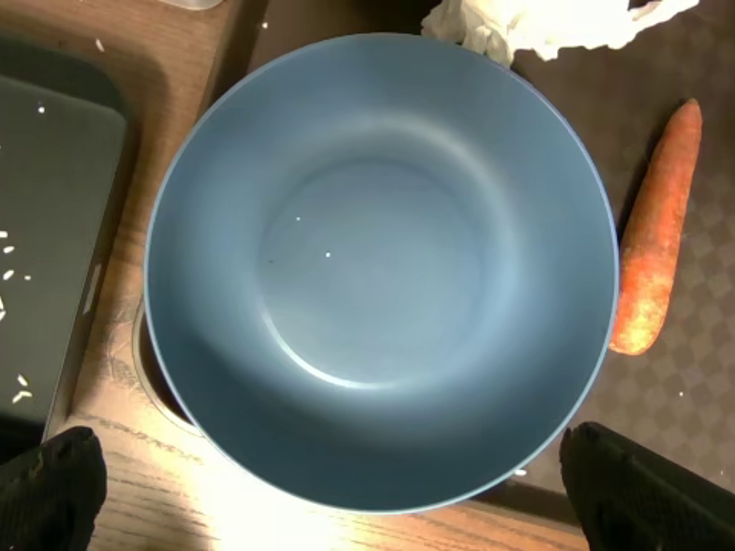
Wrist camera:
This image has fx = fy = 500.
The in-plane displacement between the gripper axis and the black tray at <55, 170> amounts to 131 mm left and 14 mm up.
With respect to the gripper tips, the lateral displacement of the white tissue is 80 mm right.
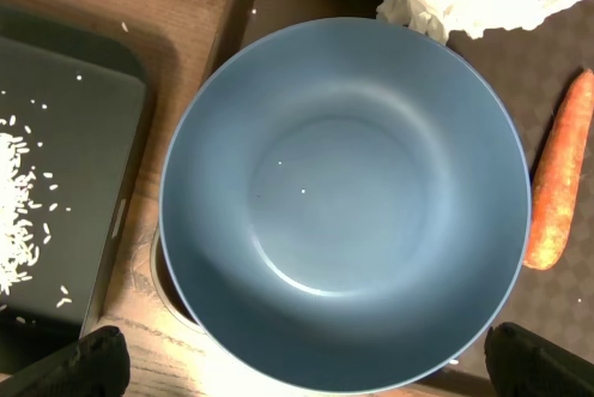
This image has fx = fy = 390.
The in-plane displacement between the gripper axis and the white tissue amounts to 80 mm right and 75 mm up.
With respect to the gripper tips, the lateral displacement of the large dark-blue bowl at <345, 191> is 27 mm right.
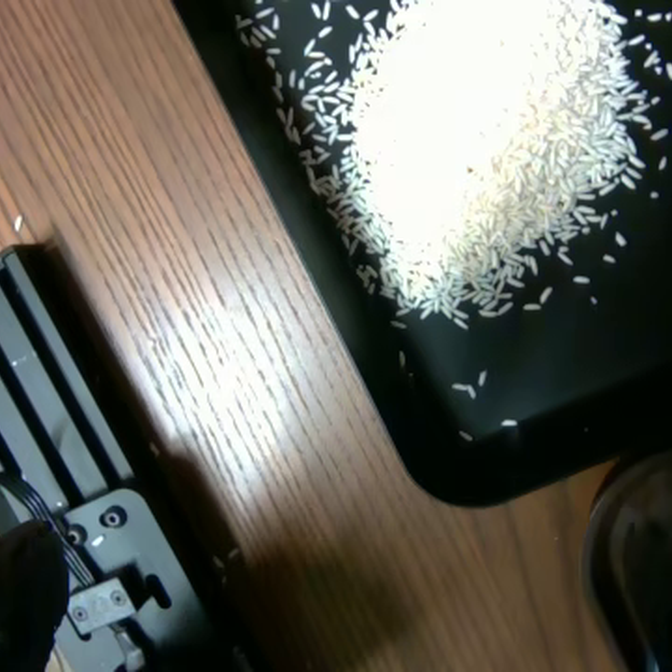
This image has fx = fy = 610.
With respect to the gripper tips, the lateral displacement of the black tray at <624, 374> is 107 mm right.
